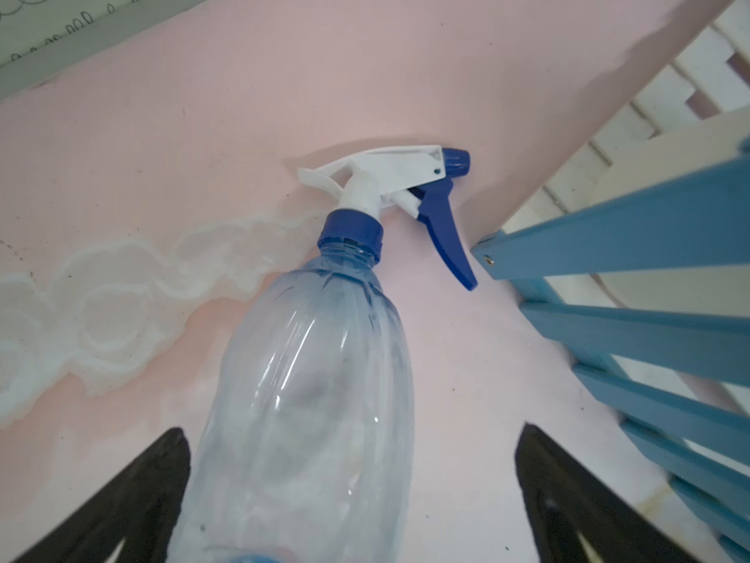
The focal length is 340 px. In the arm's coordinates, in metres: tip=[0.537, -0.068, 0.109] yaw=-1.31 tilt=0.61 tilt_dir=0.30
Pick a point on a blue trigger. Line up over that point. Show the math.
Blue trigger: pixel (434, 193)
Where the gripper would land: (358, 377)
Offset right in the image ≈ 0.040 m
Offset up in the image ≈ 0.090 m
Image right, in the arm's axes = (cos(yaw), sin(yaw)) = (cos(-1.31), sin(-1.31)) = (0.258, -0.966)
Image up, in the arm's axes = (-sin(yaw), cos(yaw)) = (0.966, 0.258)
Move = offset right × image right + offset up × image up = 0.040 × (0.258, -0.966) + 0.090 × (0.966, 0.258) = (0.097, -0.015) m
Goal = tip + move = (0.537, -0.068) + (0.097, -0.015) = (0.634, -0.083) m
Distance to move = √(0.097² + (-0.015)²) = 0.098 m
Already lined up (within 0.02 m)? 0.098 ≥ 0.02, so no
